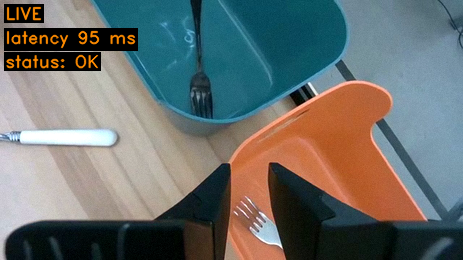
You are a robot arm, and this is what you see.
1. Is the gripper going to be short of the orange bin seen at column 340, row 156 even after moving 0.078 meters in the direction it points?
yes
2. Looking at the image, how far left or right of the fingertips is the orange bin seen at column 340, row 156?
0.121 meters to the right
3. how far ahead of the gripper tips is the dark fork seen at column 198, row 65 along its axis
0.206 meters
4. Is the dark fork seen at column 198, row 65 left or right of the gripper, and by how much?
0.050 meters to the left
